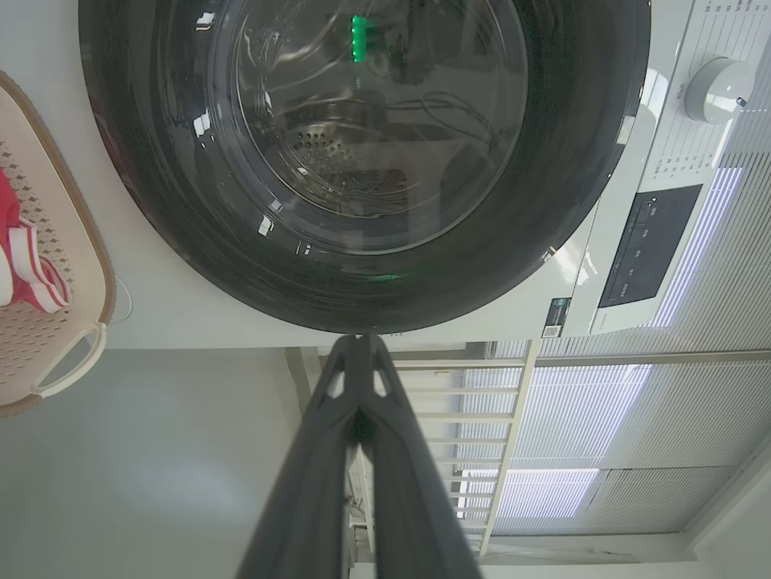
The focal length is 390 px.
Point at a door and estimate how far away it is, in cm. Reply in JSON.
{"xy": [180, 202], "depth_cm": 40.5}
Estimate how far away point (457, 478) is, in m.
2.511
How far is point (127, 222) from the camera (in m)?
0.460
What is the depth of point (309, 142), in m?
0.444
